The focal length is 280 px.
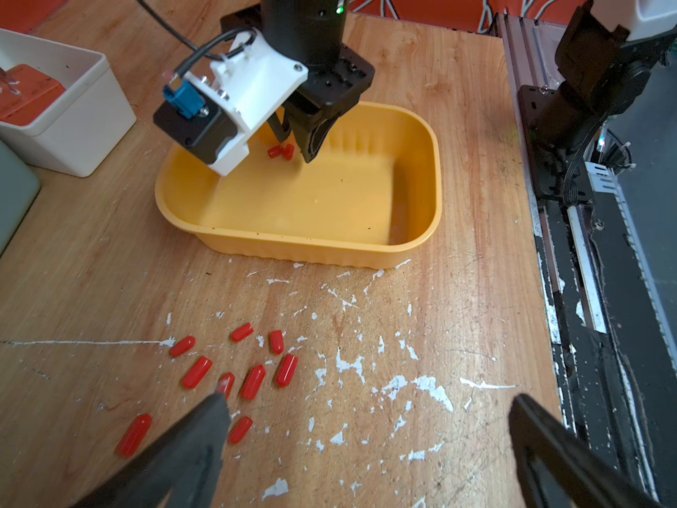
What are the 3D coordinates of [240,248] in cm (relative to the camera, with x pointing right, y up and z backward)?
(-8.8, 0.5, -27.1)

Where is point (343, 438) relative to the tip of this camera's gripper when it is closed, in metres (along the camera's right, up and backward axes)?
(-0.004, -0.088, -0.133)

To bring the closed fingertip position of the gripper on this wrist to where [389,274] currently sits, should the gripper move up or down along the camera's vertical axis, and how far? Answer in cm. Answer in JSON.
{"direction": "up", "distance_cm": 2.8}

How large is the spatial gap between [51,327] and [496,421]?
1.258 feet

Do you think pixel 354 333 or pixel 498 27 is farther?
pixel 498 27

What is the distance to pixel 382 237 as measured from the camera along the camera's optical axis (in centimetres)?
30.2

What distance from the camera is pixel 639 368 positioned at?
0.245 m

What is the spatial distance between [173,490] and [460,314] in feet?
0.805

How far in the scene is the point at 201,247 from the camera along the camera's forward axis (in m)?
0.299

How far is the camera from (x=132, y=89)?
397mm

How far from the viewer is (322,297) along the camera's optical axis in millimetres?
277

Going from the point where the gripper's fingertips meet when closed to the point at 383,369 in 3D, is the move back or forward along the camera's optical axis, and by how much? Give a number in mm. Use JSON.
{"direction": "forward", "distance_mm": 153}

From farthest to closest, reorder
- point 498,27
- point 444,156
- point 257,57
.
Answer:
point 498,27 → point 444,156 → point 257,57

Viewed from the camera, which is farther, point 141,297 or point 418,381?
point 141,297

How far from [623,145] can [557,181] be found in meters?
0.139

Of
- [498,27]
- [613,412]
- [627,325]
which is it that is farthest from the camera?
[498,27]

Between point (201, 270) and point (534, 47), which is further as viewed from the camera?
point (534, 47)

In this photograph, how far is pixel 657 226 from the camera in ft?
1.011

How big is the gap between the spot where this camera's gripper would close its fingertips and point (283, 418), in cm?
16.7

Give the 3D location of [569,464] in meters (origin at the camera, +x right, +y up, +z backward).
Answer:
(0.054, -0.046, -0.063)

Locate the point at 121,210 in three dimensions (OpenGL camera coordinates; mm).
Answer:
(-223, 43, -317)

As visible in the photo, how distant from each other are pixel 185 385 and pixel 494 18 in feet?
2.406

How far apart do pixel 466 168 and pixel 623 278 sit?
20.4 centimetres

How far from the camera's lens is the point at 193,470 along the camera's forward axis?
0.087 meters

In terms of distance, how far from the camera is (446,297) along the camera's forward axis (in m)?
0.276

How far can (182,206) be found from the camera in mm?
281
